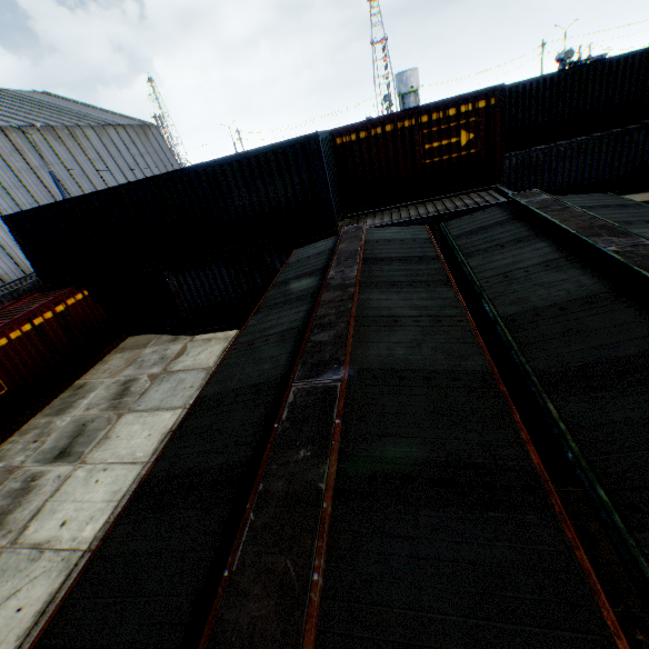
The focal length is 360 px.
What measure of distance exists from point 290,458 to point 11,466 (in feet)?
36.9

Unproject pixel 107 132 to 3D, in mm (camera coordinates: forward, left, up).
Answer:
(32332, 20056, 17671)

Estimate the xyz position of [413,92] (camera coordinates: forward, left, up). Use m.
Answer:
(63.77, -15.99, 41.47)

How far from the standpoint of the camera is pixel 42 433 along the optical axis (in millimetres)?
10616

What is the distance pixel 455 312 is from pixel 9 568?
9.42m

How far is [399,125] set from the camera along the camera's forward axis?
1211 centimetres

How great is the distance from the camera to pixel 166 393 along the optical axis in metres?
11.1

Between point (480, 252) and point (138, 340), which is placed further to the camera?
point (138, 340)

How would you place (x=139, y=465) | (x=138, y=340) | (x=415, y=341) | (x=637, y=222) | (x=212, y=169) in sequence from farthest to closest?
1. (x=138, y=340)
2. (x=212, y=169)
3. (x=139, y=465)
4. (x=637, y=222)
5. (x=415, y=341)

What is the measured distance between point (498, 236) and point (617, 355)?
3.70m

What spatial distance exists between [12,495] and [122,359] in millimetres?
6123

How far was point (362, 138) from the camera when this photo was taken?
1244 cm

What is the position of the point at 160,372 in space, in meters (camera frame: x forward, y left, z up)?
(12.34, 5.74, -1.70)

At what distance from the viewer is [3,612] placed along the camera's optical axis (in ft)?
19.8

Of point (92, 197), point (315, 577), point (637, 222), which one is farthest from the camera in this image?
point (92, 197)

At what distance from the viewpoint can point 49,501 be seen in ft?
26.6

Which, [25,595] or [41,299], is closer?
[25,595]

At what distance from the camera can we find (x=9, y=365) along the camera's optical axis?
36.3 ft

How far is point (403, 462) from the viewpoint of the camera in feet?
8.51

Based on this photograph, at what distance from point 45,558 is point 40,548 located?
35cm

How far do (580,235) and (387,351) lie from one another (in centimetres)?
336

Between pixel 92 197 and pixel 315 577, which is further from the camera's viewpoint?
pixel 92 197

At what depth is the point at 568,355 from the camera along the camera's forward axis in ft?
10.9
